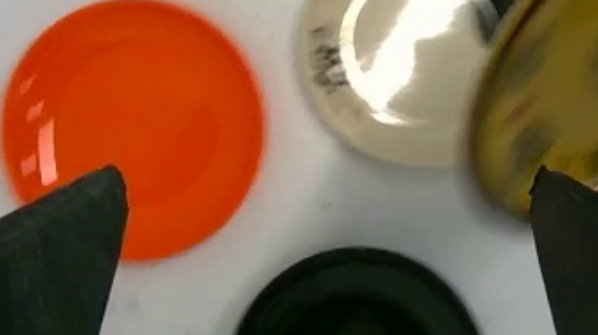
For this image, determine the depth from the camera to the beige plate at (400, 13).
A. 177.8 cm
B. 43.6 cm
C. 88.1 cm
B.
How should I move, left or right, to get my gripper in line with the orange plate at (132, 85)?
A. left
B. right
A.
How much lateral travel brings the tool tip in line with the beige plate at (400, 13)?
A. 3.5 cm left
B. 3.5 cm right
B.
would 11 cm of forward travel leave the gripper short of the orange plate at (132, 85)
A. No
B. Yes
B.
